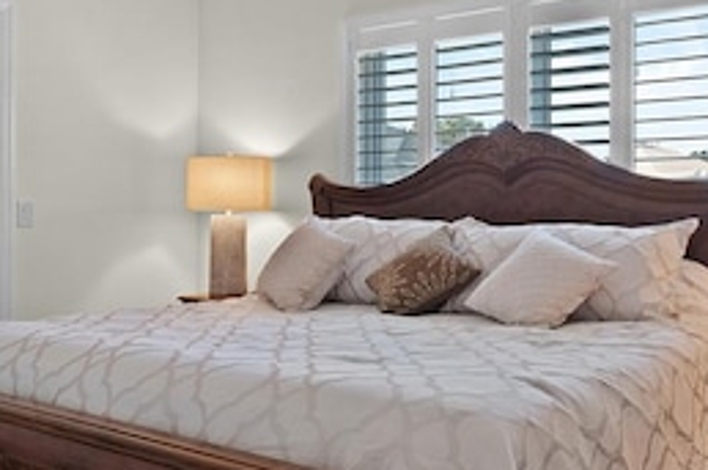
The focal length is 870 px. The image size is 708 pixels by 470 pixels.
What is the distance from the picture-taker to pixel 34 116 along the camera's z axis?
14.8 ft

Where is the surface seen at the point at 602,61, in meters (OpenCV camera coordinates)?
(1.07, -0.74, 3.70)

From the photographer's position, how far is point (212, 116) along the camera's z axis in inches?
206

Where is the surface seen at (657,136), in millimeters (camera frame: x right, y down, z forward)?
(1246, -406, 3530)

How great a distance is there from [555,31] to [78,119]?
8.32 feet

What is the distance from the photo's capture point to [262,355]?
2.17 meters

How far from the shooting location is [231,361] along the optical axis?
206cm

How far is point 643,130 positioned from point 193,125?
9.12ft

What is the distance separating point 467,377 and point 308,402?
0.36m

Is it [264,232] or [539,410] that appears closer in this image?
[539,410]

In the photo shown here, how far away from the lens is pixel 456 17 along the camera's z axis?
13.7ft

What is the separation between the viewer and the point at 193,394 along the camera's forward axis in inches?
76.2

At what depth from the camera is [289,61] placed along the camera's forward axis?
191 inches

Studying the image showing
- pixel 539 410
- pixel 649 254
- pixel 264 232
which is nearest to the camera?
pixel 539 410

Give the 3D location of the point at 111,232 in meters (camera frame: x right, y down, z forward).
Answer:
(-1.33, -0.02, 4.87)

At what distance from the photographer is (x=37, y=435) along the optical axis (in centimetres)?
207

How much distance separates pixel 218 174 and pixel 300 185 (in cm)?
46

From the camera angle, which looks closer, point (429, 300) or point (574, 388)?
point (574, 388)

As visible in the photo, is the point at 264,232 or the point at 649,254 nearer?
the point at 649,254

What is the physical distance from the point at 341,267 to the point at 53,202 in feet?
6.18

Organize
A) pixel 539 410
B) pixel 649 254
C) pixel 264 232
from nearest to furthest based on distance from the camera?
pixel 539 410
pixel 649 254
pixel 264 232

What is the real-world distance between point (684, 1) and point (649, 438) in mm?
2113

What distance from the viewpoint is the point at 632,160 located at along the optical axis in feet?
11.8
